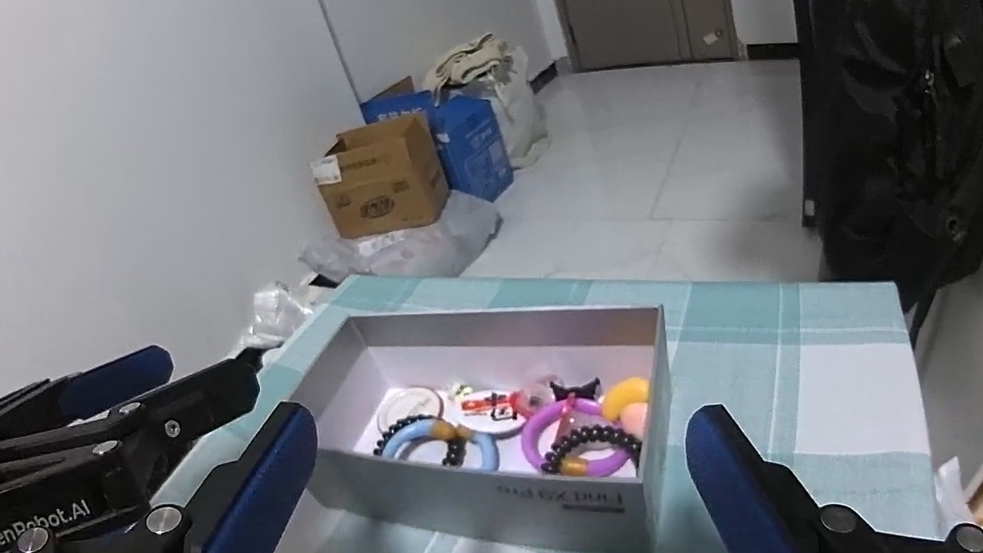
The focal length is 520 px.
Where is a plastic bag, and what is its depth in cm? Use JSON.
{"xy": [440, 248], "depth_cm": 116.3}
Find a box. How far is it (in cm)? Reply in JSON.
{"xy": [374, 356], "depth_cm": 31.2}
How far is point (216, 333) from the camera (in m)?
1.024
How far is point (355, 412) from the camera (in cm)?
29.4
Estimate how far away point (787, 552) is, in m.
0.061
